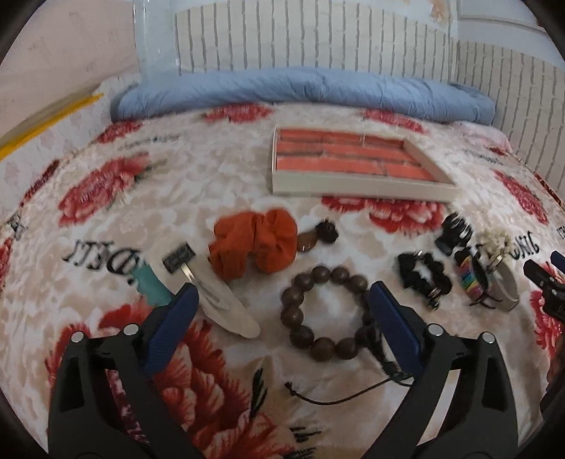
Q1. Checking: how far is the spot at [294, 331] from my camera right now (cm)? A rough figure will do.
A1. 16 cm

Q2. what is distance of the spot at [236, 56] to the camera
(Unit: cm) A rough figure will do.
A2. 96 cm

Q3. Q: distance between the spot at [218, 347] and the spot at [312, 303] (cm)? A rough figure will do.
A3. 9 cm

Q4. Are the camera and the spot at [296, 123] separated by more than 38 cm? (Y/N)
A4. Y

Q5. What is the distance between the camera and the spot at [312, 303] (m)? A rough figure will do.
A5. 0.19 m

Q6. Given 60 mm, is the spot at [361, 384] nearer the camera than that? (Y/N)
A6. N

